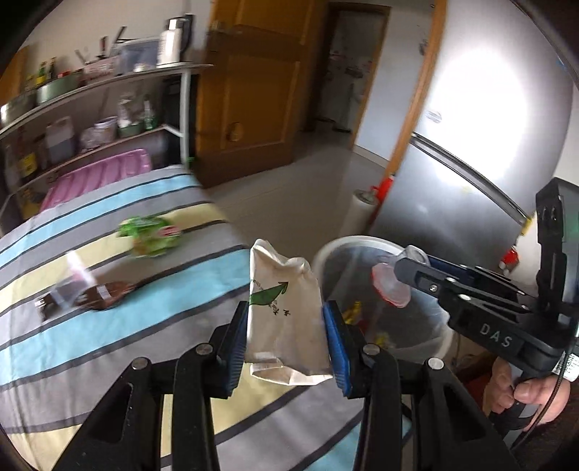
In this image, the depth of the spot at 415,158 is roughly 57.1 cm.
In this image, the depth of the spot at 159,164 is roughly 115.1 cm.
In this image, the depth of the spot at 338,372 is roughly 7.5 cm.
In this image, the depth of the spot at 263,169 is roughly 148.1 cm.
In this image, the depth of the spot at 248,330 is roughly 9.6 cm.
In this image, the depth of the spot at 130,210 is roughly 25.3 cm.
Relative to the camera, the spot at 342,92 sits at a depth of 277.0 cm.
